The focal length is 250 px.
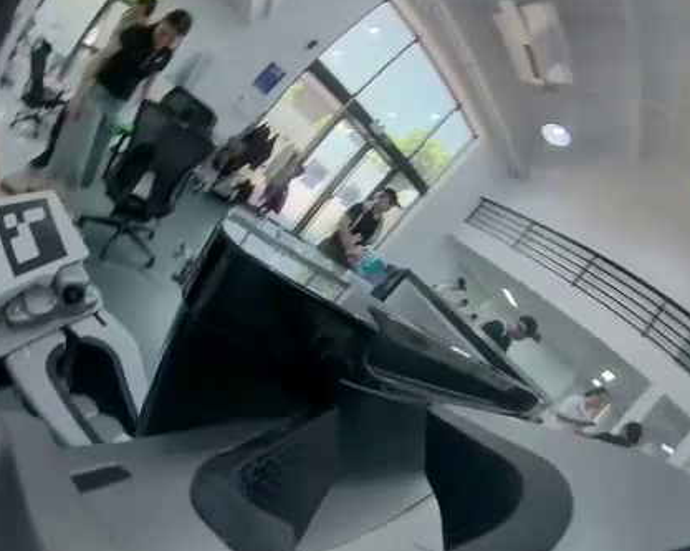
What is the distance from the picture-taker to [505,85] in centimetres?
360.4

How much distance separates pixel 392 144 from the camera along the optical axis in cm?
460.0

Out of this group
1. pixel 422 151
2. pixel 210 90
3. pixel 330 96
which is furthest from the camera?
pixel 422 151

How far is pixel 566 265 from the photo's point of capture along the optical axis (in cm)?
347.3

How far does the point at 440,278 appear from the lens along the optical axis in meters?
5.958

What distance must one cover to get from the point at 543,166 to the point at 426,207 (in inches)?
119.67

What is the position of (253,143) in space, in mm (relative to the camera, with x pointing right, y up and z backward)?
(-1443, 2026, -3579)

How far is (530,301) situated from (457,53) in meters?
5.125

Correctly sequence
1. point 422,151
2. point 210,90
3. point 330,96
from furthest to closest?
point 422,151, point 330,96, point 210,90

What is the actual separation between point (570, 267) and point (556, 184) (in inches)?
78.43

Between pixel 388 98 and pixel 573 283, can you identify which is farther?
pixel 388 98

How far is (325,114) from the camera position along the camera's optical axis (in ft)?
13.043

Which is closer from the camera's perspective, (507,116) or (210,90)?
(210,90)

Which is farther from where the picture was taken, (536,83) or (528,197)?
(528,197)

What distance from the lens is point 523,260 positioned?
4152mm

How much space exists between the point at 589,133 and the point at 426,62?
11.780 ft

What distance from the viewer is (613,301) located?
2.666 meters

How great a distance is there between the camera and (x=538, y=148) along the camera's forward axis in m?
4.542

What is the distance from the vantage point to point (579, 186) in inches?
141.70

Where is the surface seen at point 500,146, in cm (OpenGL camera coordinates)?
(355.1, 310.2, -478.0)

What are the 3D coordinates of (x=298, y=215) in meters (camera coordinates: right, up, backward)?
(-0.918, 1.162, -4.853)

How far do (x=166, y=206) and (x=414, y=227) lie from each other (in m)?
4.678

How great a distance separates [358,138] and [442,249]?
316.8 cm
